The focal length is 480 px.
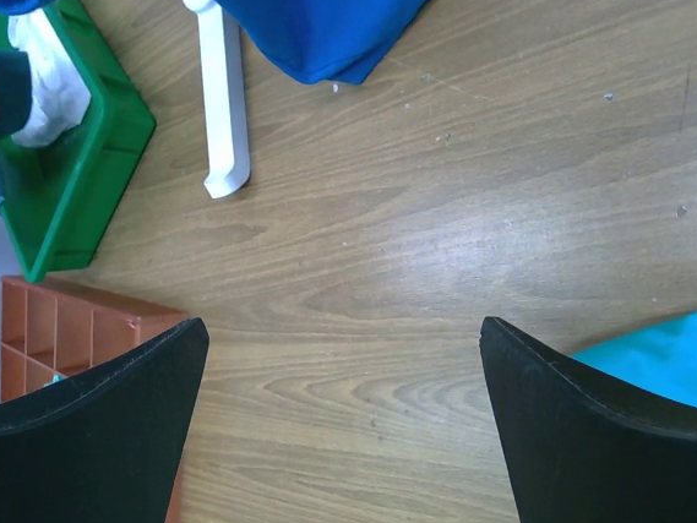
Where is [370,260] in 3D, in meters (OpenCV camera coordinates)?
(0.015, -0.001, 0.334)

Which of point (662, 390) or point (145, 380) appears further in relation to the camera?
point (662, 390)

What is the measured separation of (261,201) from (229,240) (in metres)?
0.051

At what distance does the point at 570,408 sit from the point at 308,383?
0.304 metres

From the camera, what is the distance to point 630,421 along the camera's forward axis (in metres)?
0.067

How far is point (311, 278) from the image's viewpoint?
36.7 cm

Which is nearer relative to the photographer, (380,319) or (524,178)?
(524,178)

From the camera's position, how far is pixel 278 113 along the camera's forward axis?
387 millimetres

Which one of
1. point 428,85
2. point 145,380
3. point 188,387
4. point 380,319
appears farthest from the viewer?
point 380,319

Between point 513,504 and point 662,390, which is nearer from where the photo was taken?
point 662,390

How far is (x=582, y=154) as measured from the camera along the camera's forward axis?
250mm

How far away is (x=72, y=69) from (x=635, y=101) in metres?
0.594

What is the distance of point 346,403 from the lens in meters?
0.348

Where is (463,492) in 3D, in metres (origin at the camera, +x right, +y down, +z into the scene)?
(0.071, 0.143, 0.293)

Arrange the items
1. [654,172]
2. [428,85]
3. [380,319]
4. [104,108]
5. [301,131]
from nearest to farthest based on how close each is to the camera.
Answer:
[654,172] → [428,85] → [380,319] → [301,131] → [104,108]

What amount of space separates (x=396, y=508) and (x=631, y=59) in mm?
304

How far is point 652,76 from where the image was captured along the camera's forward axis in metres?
0.230

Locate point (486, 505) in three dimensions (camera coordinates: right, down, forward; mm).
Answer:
(83, 147, 284)

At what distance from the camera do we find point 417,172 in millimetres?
310

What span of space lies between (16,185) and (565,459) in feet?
2.337

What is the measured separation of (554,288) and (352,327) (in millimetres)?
143

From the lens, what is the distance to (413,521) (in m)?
0.315

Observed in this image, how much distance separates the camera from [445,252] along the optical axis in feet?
0.982
